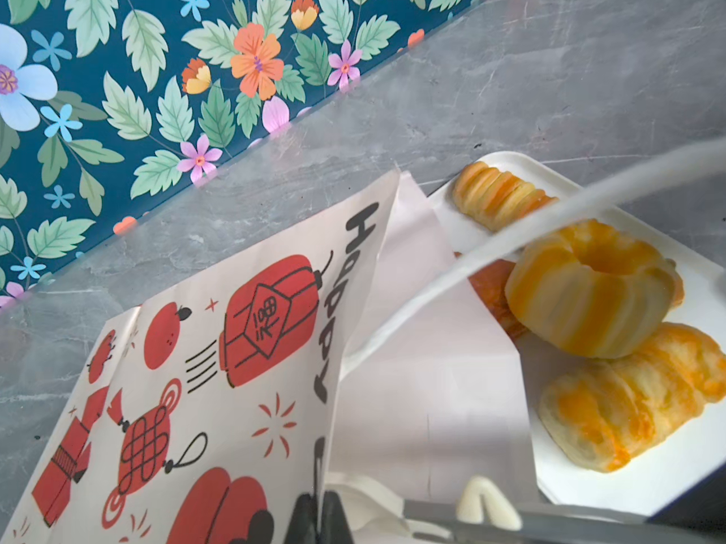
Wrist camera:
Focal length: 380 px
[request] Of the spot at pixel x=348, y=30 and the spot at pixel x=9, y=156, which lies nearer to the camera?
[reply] The closer one is the spot at pixel x=9, y=156.
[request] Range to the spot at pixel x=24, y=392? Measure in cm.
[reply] The spot at pixel x=24, y=392 sits about 35.3 cm away.
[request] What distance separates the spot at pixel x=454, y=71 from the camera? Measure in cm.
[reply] 54.0 cm from the camera.
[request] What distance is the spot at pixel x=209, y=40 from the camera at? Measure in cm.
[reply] 44.3 cm from the camera.
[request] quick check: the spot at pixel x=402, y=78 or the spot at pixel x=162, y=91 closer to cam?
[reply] The spot at pixel x=162, y=91 is in front.
